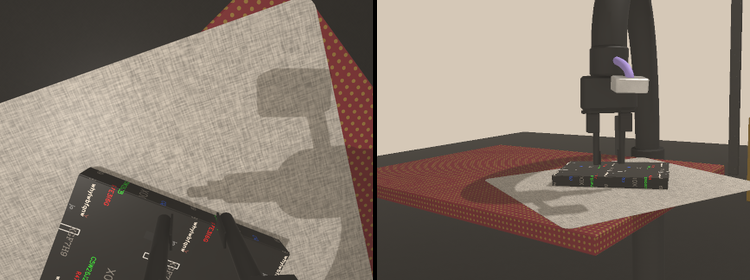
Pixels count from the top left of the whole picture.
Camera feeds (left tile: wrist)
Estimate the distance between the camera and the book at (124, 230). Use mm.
174mm
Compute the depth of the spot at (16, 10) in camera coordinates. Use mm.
703mm
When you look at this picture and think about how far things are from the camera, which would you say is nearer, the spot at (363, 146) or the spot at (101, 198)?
The spot at (101, 198)
